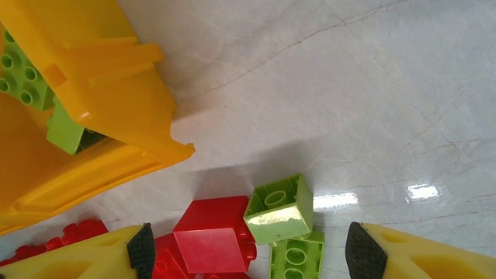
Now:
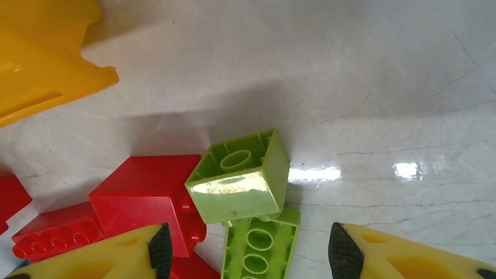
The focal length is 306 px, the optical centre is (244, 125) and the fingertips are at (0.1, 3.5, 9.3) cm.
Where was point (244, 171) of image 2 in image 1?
[284, 206]
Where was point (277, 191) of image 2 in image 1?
[307, 218]
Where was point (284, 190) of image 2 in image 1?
[311, 217]
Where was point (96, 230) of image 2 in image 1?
[170, 257]
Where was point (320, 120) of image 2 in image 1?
[331, 166]
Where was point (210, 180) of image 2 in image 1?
[261, 214]
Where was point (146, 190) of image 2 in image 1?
[213, 224]
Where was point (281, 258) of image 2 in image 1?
[313, 270]
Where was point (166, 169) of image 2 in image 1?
[224, 208]
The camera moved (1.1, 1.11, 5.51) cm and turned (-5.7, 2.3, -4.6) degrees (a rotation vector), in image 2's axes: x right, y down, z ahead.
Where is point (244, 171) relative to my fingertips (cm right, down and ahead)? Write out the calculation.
Same point in image 1: (284, 206)
Lens distortion: small
Corrected for the turn = (284, 206) rotated by (5.7, -2.3, 4.6) degrees = (266, 176)
Disparity in x = 266 - 244 = 22 px
Pixels from centre = 266 - 244 = 22 px
Depth = (focal length · move right - pixels from centre · move ahead) / disparity = (306 · 1.1 - 22 · 5.51) / 22 = (336.6 - 121.22) / 22 = 215.38 / 22 = 9.8 cm
Right of the camera = (x - centre x) · depth / focal length = (244 - 244) · 9.8 / 306 = 0.0 cm
Down from the camera = (y - centre y) · depth / focal length = (171 - 125) · 9.8 / 306 = 1.5 cm
Offset = (right, down, depth) - fingertips = (0.0, 1.5, 9.8) - (0.1, 3.5, 9.3) = (-0.1, -2.0, 0.5) cm
Between the fingers? maybe
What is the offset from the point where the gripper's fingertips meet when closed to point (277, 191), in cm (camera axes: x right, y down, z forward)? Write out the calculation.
Same point in image 1: (307, 218)
Lens distortion: small
Corrected for the turn = (307, 218) rotated by (5.7, -2.3, 4.6) degrees = (287, 189)
Disparity in x = 287 - 277 = 10 px
Pixels from centre = 287 - 244 = 43 px
Depth = (focal length · move right - pixels from centre · move ahead) / disparity = (306 · 1.1 - 43 · 5.51) / 10 = (336.6 - 236.93) / 10 = 99.67 / 10 = 10.0 cm
Right of the camera = (x - centre x) · depth / focal length = (277 - 244) · 10.0 / 306 = 1.1 cm
Down from the camera = (y - centre y) · depth / focal length = (191 - 125) · 10.0 / 306 = 2.2 cm
Offset = (right, down, depth) - fingertips = (1.1, 2.2, 10.0) - (0.1, 3.5, 9.3) = (1.0, -1.3, 0.7) cm
Between the fingers? maybe
